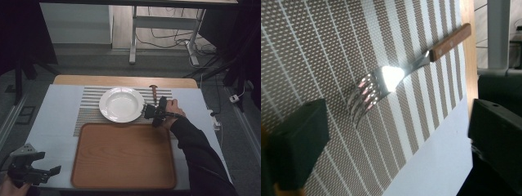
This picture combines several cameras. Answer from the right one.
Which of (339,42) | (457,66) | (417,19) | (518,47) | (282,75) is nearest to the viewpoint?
(282,75)

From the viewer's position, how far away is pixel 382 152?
15.6cm

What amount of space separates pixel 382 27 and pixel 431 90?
98 mm

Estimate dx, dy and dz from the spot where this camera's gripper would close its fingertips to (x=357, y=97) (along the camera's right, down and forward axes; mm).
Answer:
(-27, -7, 14)

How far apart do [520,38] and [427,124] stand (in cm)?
330.4

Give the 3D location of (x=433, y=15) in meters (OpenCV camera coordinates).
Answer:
(0.042, -0.084, 0.181)

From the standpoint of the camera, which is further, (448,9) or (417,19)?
(448,9)

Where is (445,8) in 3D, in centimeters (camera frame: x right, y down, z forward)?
(5.8, -9.7, 19.6)

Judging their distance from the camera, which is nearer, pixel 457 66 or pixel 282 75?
pixel 282 75

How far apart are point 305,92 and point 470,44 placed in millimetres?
270

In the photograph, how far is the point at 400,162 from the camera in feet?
0.589

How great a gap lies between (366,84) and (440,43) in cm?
9.7

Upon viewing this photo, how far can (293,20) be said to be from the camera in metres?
0.088

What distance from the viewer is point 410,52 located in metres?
0.162

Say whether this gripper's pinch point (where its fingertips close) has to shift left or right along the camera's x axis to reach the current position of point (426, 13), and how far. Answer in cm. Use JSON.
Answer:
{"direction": "right", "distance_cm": 3.0}

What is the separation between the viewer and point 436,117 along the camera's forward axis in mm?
221

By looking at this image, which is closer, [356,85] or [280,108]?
[280,108]

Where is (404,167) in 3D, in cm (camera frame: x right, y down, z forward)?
(1.4, 7.4, 18.8)

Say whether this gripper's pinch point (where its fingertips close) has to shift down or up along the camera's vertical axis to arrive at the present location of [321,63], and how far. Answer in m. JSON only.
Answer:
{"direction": "up", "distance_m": 0.027}

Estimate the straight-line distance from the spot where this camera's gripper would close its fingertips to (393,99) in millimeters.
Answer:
44

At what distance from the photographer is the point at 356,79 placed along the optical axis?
0.405ft

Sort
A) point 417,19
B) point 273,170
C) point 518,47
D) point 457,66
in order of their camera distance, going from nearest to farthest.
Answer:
point 273,170, point 417,19, point 457,66, point 518,47

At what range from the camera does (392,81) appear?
0.487 feet

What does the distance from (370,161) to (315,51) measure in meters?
0.097

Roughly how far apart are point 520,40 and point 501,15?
1.794 metres

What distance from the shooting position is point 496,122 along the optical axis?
0.256 feet

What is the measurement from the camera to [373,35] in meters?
0.128
